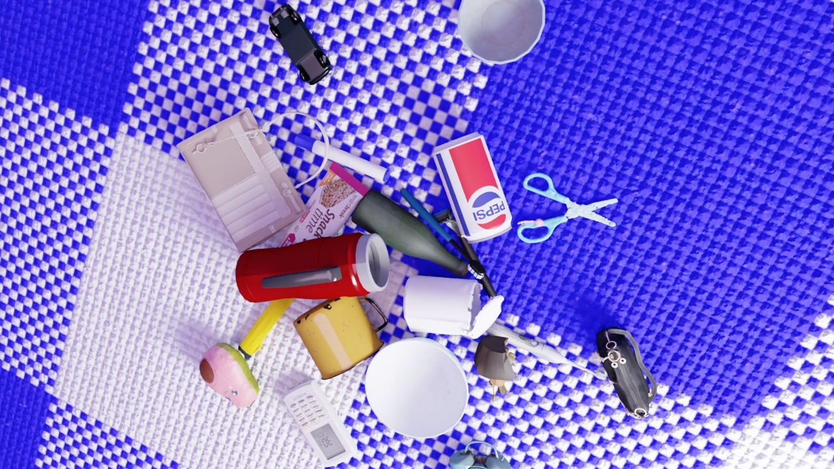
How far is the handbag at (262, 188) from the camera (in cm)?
84.1
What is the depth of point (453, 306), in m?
0.767
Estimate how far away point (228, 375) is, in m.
0.907
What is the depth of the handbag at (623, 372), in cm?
77.7
